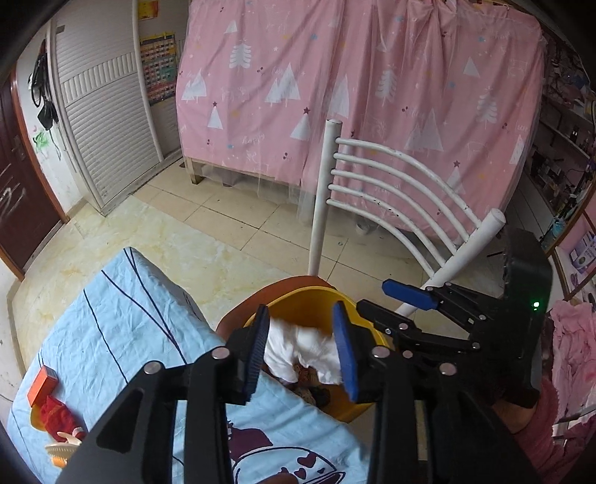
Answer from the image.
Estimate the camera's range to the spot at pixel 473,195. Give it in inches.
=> 34.2 inches or so.
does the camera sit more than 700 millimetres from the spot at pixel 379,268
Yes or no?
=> Yes
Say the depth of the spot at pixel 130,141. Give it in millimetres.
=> I'd say 1328 millimetres.
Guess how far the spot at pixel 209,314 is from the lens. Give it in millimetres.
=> That's 1008 millimetres.
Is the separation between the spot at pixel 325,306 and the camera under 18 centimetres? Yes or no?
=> No
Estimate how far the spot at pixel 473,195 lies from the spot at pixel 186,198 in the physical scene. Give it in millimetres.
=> It comes to 1833 millimetres.
